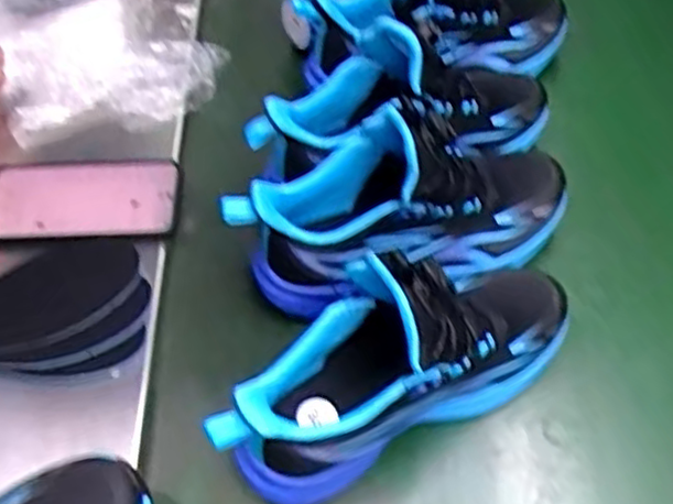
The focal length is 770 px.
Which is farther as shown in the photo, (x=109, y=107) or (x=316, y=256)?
(x=109, y=107)

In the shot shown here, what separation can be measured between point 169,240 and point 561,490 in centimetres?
34.5

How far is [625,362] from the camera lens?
0.567m

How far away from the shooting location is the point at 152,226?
0.626 m

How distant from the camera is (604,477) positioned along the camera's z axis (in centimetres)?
52.2

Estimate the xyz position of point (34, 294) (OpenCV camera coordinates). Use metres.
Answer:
(-0.232, 0.033, 0.581)

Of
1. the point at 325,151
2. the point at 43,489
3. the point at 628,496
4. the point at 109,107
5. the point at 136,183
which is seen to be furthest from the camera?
the point at 109,107

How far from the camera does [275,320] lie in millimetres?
612

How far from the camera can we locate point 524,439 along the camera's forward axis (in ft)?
1.751

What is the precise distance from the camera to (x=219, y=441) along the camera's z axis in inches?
17.26

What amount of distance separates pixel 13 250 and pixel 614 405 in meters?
0.469

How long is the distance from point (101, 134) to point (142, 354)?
242 mm

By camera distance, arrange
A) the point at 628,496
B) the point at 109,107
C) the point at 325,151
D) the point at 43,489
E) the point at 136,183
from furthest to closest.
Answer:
1. the point at 109,107
2. the point at 136,183
3. the point at 325,151
4. the point at 628,496
5. the point at 43,489

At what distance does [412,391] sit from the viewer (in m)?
0.450

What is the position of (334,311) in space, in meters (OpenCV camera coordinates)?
(-0.002, 0.038, 0.484)

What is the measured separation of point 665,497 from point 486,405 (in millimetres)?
125

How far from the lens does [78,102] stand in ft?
2.315

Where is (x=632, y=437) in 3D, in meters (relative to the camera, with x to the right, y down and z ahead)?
(0.201, 0.126, 0.535)

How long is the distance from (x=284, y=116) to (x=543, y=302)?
0.228 m

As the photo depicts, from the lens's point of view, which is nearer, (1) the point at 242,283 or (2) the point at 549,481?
(2) the point at 549,481

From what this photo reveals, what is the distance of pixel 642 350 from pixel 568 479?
4.71 inches

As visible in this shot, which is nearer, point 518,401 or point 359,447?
point 359,447

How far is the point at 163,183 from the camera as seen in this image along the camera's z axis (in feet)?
2.088
